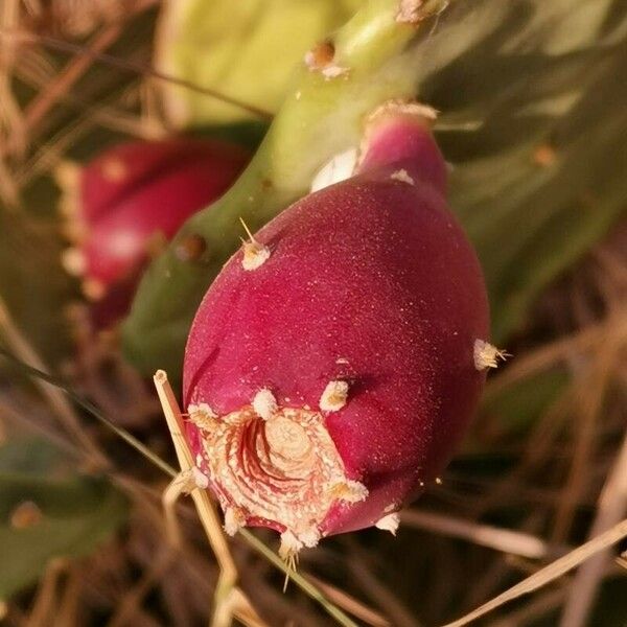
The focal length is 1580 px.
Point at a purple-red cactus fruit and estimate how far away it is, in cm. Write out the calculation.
Pixel: (341, 348)
Endpoints: (272, 527), (432, 113)
Apparent size = √((432 - 272)² + (527 - 113)²) = 444 px
True size ≈ 4.8 cm
Distance from the camera = focal length × true size / apparent size = 1580 × 4.8 / 444 = 17.1 cm
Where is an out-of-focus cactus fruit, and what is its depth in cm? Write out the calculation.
Pixel: (137, 211)
Endpoints: (74, 274), (214, 140)
Apparent size = √((214 - 74)² + (274 - 140)²) = 194 px
True size ≈ 3.1 cm
Distance from the camera = focal length × true size / apparent size = 1580 × 3.1 / 194 = 25.2 cm
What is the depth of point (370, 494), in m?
0.169
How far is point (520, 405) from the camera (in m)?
0.264
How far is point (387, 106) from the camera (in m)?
0.192
